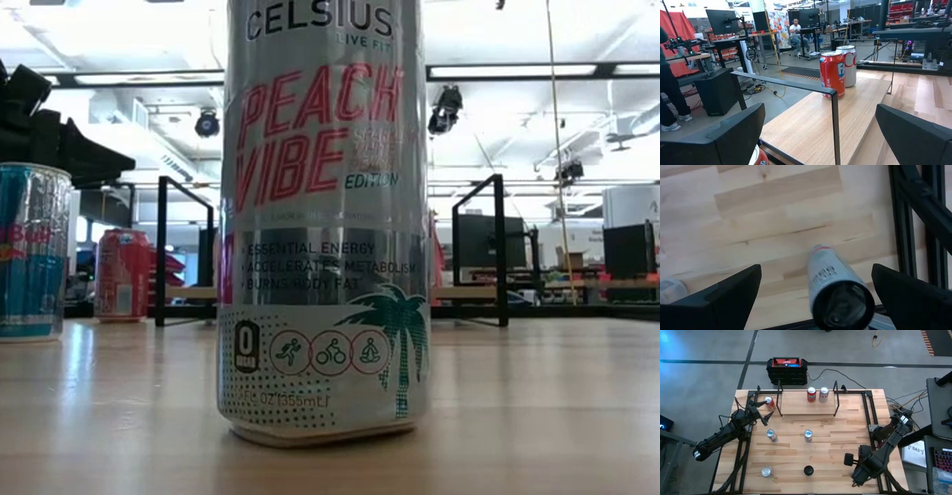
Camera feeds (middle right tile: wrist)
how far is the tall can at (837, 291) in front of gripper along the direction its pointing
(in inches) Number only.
0.5

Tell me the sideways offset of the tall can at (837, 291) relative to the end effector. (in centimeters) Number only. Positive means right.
1.8

